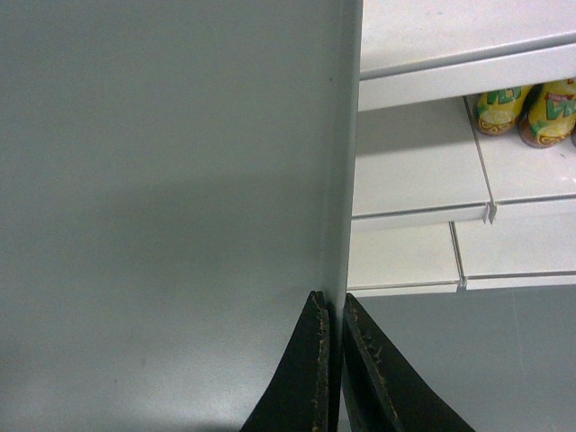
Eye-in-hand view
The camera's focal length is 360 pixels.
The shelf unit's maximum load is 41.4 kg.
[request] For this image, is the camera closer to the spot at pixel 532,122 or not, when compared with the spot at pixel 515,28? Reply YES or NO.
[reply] NO
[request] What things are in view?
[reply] There are pale shelves, a few yellow and green containers, a large plain grey surface, and dark gripper fingers.
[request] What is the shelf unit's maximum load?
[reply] The shelf unit's maximum load is 41.4 kg.
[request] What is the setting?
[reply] Mostly empty store-style shelves
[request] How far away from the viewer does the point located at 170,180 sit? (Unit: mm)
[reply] 127 millimeters
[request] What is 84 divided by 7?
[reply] 84 divided by 7 is 12.
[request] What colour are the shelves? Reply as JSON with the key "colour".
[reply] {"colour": "white"}
